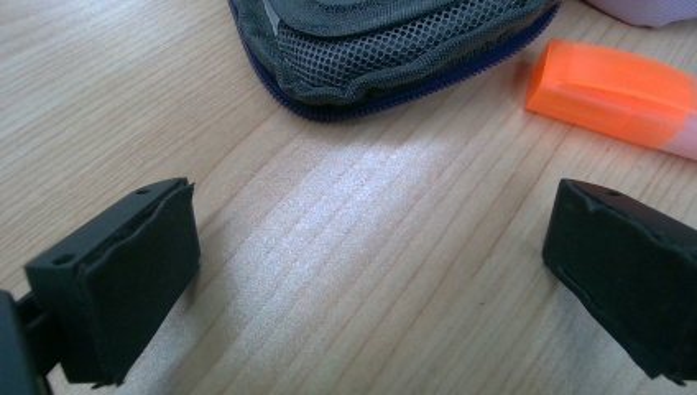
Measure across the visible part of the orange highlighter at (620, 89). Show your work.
Real span ~ 2.5 cm
Edges: (607, 136), (632, 52)
Span in pixels = sqrt((632 - 607)**2 + (136 - 52)**2) = 88 px
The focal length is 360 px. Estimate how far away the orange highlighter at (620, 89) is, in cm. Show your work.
Distance = focal length * real span / span in pixels = 360 * 2.5 / 88 = 10.2 cm
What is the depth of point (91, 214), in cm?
10.1
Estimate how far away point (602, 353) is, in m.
0.088
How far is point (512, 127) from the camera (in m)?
0.113
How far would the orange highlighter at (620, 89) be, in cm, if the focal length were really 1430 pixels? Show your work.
Distance = focal length * real span / span in pixels = 1430 * 2.5 / 88 = 40.6 cm
